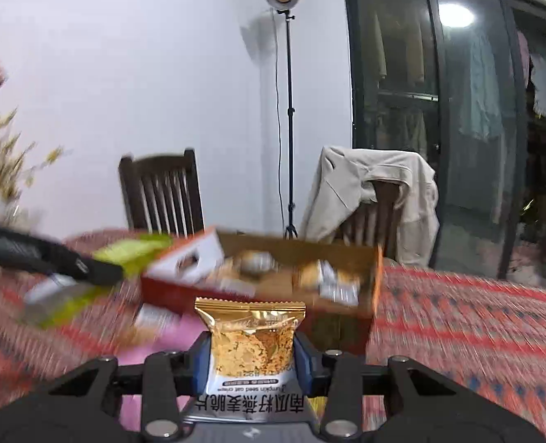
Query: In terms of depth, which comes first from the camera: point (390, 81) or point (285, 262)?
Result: point (285, 262)
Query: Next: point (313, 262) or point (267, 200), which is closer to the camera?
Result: point (313, 262)
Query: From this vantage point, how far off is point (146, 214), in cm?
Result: 102.6 cm
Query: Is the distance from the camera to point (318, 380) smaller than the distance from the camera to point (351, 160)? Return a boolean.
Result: true
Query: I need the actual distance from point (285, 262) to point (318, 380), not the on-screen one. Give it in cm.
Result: 47.5 cm
